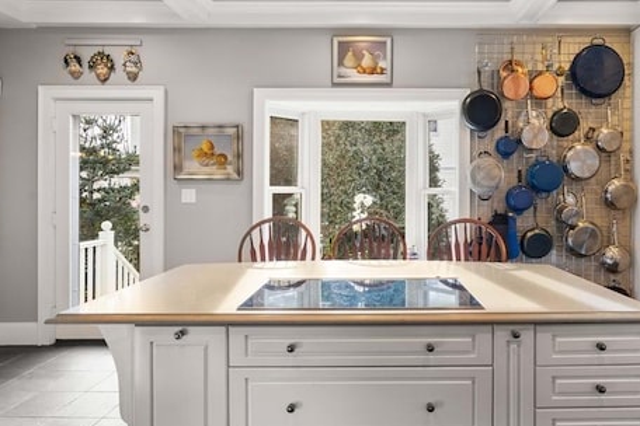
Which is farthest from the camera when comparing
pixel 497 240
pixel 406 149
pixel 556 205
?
pixel 406 149

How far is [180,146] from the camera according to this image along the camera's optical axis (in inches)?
165

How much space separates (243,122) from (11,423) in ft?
7.92

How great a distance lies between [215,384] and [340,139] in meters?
3.40

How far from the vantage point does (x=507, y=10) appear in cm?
371

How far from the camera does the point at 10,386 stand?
3.43 meters

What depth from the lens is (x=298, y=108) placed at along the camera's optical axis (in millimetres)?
4592

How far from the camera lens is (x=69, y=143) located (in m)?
4.32

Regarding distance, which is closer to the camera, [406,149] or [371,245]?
[371,245]

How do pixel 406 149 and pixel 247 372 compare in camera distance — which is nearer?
pixel 247 372

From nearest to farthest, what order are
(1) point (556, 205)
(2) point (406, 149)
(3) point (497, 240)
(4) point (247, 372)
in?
(4) point (247, 372) < (3) point (497, 240) < (1) point (556, 205) < (2) point (406, 149)

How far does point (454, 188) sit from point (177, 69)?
7.86 ft

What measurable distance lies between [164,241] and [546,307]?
3274mm

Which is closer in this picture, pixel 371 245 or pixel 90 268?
pixel 371 245

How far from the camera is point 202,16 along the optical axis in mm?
3913

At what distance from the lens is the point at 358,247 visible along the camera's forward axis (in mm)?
2894

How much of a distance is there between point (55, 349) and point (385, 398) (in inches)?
137

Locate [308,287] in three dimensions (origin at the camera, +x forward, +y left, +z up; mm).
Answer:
(1979, 41, -281)

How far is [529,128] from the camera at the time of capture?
3.80m

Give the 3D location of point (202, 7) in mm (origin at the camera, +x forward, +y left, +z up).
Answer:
(3812, 837, 1485)

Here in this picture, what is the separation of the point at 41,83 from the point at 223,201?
1.71 m

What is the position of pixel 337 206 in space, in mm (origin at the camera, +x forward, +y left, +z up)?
(4788, -168, 60)

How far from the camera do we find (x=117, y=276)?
438 cm
